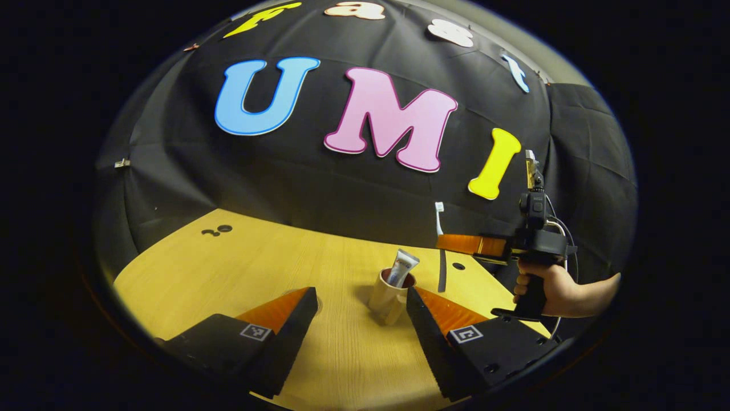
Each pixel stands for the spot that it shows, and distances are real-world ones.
The distance separating the spot at pixel (x=222, y=152) and the spot at pixel (x=466, y=258) is roughly 101.3 cm.
Between the spot at pixel (x=420, y=238) and the spot at pixel (x=452, y=92), the one that comes first in depth is the spot at pixel (x=452, y=92).
Weighing the spot at pixel (x=222, y=152) against the spot at pixel (x=466, y=258) for camera distance, the nearer is the spot at pixel (x=222, y=152).
